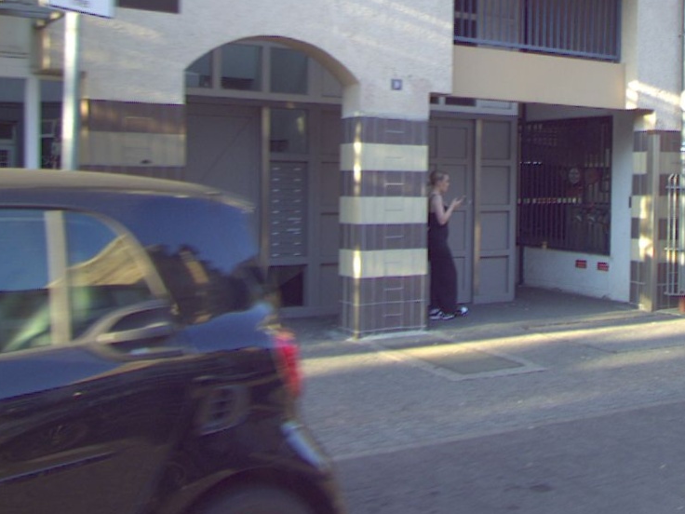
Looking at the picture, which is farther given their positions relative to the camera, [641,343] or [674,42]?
[674,42]

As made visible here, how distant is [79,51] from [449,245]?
428 cm

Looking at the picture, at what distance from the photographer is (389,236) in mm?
8840

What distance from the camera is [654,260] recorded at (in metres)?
10.6

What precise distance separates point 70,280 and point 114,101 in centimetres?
498

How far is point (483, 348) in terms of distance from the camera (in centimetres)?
839

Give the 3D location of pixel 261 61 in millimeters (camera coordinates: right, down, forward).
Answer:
(-963, -2253, 11045)

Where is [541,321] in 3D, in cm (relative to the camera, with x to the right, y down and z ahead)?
(210, 65, 966)

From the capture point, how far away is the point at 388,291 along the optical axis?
8.85 m

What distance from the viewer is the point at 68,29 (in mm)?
7220

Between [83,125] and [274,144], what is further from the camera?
[274,144]

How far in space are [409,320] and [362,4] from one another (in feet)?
9.64

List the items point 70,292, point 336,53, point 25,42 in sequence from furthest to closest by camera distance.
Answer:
1. point 336,53
2. point 25,42
3. point 70,292

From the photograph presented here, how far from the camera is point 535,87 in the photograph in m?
9.82

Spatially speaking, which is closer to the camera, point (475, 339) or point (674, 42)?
point (475, 339)

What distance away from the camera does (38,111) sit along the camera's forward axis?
740cm

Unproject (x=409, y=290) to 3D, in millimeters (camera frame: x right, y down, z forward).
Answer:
(662, 303, 8971)

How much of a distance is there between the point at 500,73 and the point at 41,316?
7515 millimetres

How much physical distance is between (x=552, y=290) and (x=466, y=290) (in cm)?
174

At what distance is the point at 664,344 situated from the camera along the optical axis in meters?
8.59

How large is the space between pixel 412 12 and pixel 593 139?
13.7ft

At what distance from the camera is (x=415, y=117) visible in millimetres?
8912

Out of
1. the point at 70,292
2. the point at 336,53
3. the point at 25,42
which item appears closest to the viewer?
the point at 70,292
